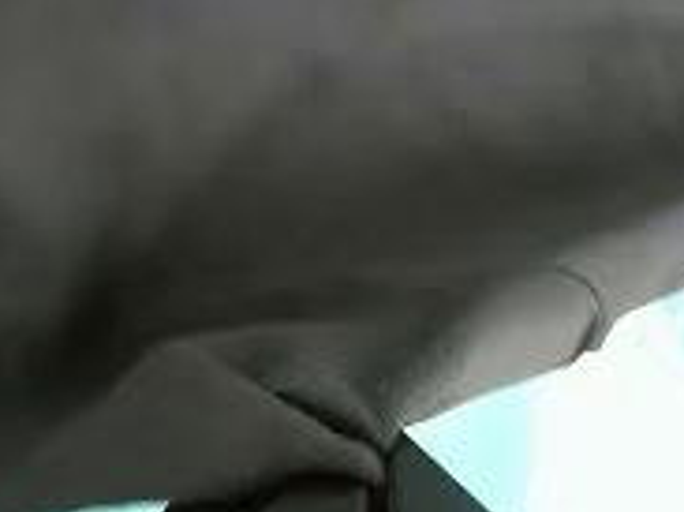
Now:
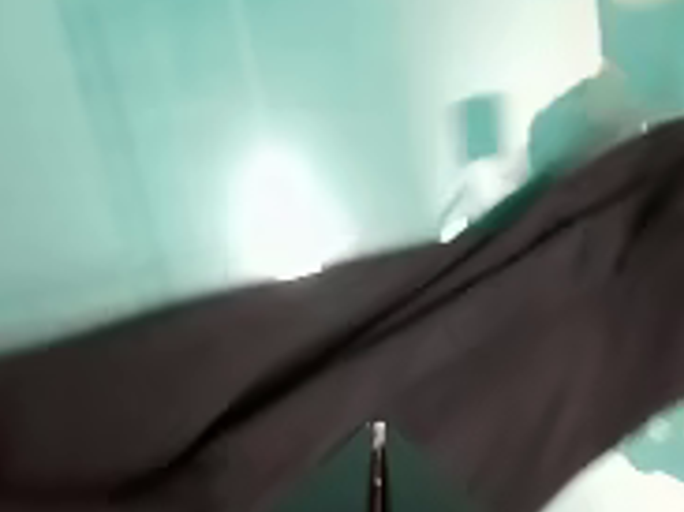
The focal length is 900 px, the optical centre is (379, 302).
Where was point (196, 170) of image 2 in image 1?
out of view
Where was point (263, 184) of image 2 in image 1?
out of view
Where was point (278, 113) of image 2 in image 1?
out of view
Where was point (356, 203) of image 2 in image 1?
out of view
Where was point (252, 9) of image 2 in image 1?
out of view
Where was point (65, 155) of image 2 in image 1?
out of view
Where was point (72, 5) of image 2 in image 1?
out of view
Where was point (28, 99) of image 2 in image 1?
out of view
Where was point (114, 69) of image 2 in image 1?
out of view
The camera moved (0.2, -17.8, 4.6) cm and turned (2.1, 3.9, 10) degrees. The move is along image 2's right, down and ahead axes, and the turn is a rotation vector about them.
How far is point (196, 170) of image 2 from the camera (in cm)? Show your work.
Same point in image 1: out of view, so can't triangulate
Depth by eye ≈ 32.3 cm
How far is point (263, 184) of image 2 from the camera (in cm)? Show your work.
Same point in image 1: out of view, so can't triangulate
Depth by eye ≈ 34.1 cm
